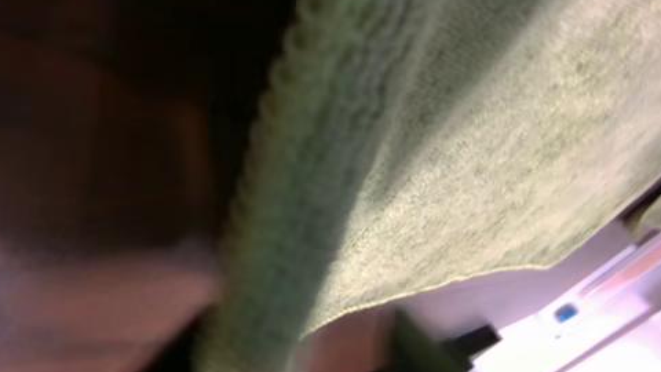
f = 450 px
Where along the depth axis is pixel x=660, y=199, counting from the camera? Answer in inches. A rough figure will do.
approx. 16 inches
How far back from the lens is pixel x=211, y=325? Answer in inches. A rough figure will do.
approx. 3 inches
Distance from camera to pixel x=462, y=166: does it exceed 8 inches? True or false?
false
I want to know how far pixel x=612, y=50 is from the camera. Answer in inches. A rough figure will do.
approx. 5 inches
Distance between pixel x=211, y=325 and pixel x=660, y=199 please
Answer in inches. A rough figure will do.
approx. 18 inches
Estimate the true distance between pixel x=526, y=25 and pixel x=288, y=73. Answer in inches. A rough figure will do.
approx. 2 inches
Checking: how far is pixel x=378, y=81 from pixel x=612, y=50? Answer in inches. A rough figure will do.
approx. 3 inches
Estimate how far from the lens pixel x=526, y=25 is. Answer in inches. A rough figure will do.
approx. 3 inches
